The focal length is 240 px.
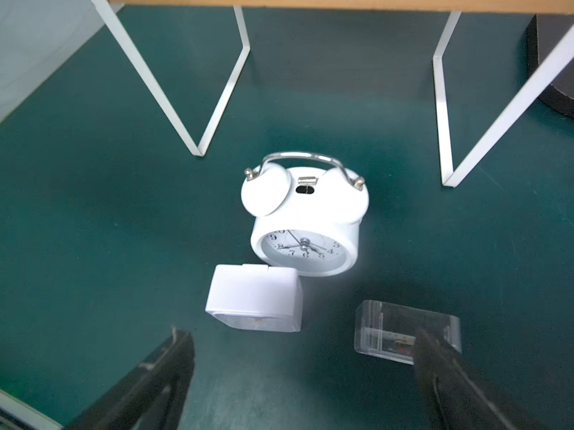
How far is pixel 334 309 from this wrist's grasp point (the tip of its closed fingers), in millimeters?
129

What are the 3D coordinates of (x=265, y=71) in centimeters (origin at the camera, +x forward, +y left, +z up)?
(36.8, 3.2, 20.4)

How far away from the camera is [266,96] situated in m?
0.344

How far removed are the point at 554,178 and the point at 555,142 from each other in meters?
0.052

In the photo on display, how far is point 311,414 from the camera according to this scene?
0.610ft

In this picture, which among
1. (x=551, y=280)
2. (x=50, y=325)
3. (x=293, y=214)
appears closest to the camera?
(x=293, y=214)

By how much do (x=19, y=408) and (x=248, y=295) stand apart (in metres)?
0.220

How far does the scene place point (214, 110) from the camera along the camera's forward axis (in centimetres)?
33.6

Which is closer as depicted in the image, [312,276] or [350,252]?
[350,252]

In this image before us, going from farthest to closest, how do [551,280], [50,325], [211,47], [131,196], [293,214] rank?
[211,47]
[131,196]
[50,325]
[551,280]
[293,214]

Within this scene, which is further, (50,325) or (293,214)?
(50,325)

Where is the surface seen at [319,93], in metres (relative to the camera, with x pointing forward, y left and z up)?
(0.335, -0.047, 0.159)

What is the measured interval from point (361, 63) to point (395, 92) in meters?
0.074

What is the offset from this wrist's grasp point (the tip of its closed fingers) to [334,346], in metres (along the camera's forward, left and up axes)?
(0.109, -0.032, -0.053)

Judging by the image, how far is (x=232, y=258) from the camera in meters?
0.247

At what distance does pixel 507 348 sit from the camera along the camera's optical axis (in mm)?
188

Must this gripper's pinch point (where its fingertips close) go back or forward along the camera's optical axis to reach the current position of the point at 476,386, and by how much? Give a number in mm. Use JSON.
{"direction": "back", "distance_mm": 37}

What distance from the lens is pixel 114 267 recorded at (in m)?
0.256

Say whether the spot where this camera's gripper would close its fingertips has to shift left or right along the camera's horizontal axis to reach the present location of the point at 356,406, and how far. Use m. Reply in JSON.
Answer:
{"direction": "right", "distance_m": 0.044}

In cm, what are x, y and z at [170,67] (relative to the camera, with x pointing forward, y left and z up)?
(39.7, 18.9, 22.5)

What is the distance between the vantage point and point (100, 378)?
0.213m

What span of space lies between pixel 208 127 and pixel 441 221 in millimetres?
295

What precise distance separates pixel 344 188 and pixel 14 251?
0.360 metres

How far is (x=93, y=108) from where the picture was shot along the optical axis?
37.0 cm

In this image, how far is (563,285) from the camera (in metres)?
0.202

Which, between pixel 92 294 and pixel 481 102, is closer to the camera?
pixel 92 294
